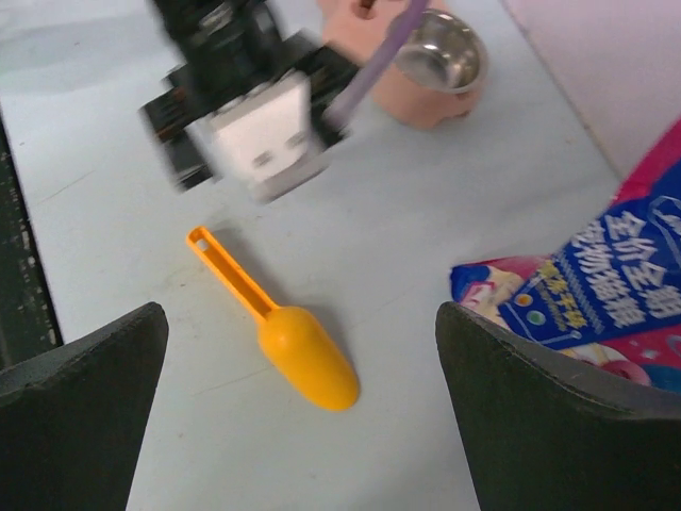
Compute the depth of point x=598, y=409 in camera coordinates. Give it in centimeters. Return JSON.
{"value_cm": 7.1}
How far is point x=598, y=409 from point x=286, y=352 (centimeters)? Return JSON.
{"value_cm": 36.9}
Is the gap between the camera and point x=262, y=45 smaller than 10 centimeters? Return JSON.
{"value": false}
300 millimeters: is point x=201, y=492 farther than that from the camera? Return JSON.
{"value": true}
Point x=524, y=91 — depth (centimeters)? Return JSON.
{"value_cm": 66.7}
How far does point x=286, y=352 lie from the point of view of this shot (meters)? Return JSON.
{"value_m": 0.423}
